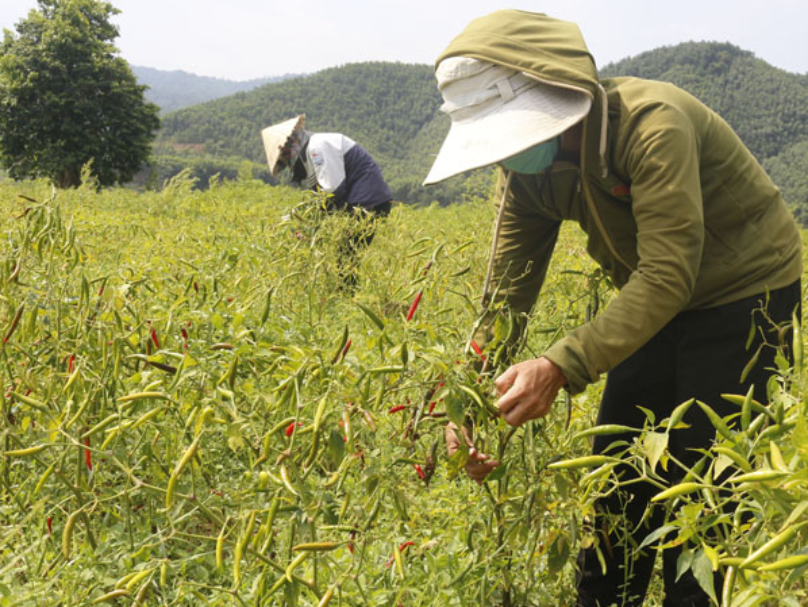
- Quick check: how far is the jacket sleeve at pixel (655, 244) from the wide-brim sun hat at pixel (497, 114)? No need to be exact.
- approximately 40 centimeters
